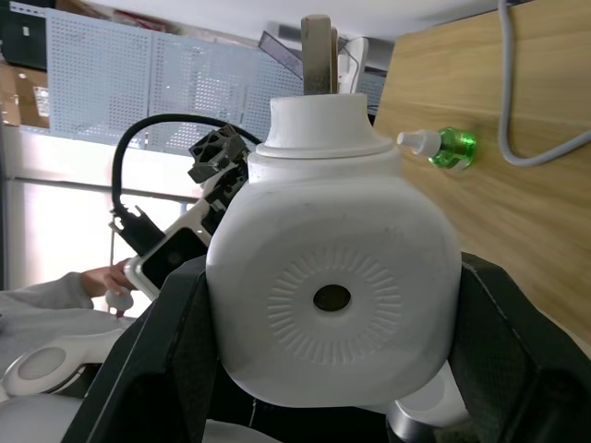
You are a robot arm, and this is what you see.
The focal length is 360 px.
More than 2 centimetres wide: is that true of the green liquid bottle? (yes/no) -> Yes
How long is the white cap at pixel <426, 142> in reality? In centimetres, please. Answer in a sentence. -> Taking its longest dimension, the white cap at pixel <426, 142> measures about 4.6 centimetres.
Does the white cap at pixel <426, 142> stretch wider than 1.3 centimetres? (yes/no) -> Yes
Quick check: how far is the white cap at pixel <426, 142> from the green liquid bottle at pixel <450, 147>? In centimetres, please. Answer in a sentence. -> The real-world distance between the white cap at pixel <426, 142> and the green liquid bottle at pixel <450, 147> is approximately 2.8 centimetres.
